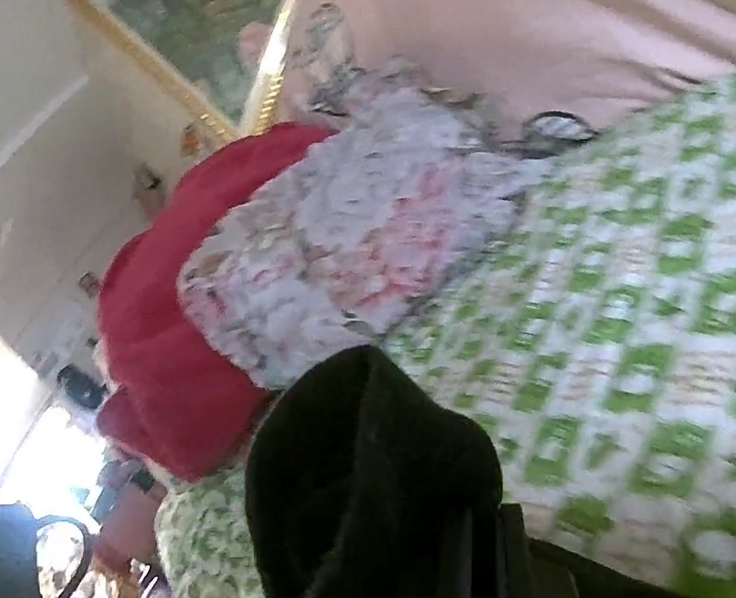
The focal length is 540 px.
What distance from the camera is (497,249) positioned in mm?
523

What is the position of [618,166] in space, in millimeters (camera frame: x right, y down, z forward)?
(196, -113, 395)

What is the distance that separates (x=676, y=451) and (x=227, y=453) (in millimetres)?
665

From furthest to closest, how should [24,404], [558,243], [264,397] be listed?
[24,404], [264,397], [558,243]

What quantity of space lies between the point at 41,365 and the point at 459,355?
308.3 centimetres

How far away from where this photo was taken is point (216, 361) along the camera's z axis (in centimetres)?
69.3

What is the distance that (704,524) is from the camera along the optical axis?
0.167 meters

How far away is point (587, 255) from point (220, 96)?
4.582ft

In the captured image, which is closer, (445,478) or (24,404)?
(445,478)

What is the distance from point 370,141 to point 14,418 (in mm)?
4413

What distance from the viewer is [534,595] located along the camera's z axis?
7.6cm

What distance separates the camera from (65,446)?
402.9cm

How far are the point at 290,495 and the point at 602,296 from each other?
0.264 m

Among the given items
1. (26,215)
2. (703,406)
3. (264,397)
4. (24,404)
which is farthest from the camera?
(24,404)

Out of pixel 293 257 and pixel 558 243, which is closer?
pixel 558 243

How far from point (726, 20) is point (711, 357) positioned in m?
0.274

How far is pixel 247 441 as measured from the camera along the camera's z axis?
2.511ft

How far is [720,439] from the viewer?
19.3cm

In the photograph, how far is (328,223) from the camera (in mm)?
629

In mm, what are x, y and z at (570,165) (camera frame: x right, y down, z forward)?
(186, -131, 477)

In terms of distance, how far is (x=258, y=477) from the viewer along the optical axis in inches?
5.49

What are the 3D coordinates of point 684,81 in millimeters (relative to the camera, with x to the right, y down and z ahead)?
(246, -191, 363)

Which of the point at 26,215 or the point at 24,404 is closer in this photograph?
the point at 26,215
